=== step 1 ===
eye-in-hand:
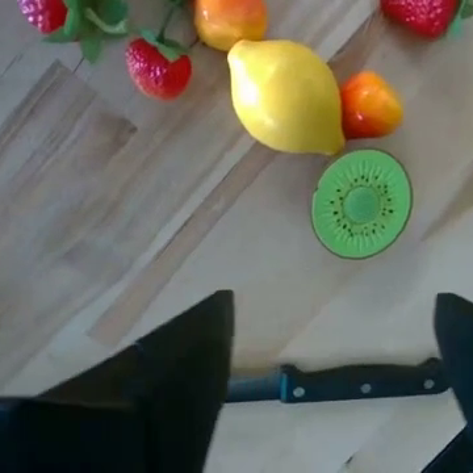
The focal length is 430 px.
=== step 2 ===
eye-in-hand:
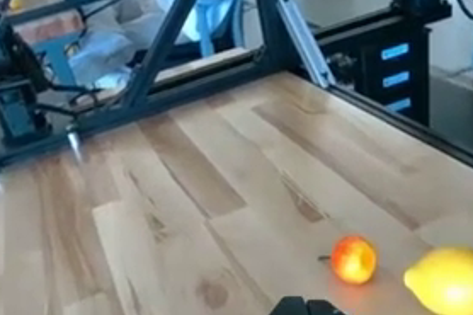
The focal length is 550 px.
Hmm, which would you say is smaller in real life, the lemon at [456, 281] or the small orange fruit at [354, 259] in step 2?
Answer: the small orange fruit
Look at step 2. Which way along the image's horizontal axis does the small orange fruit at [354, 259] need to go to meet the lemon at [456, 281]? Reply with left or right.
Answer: right
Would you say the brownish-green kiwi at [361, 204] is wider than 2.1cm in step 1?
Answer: yes
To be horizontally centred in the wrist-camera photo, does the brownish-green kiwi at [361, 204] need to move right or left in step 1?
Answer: left
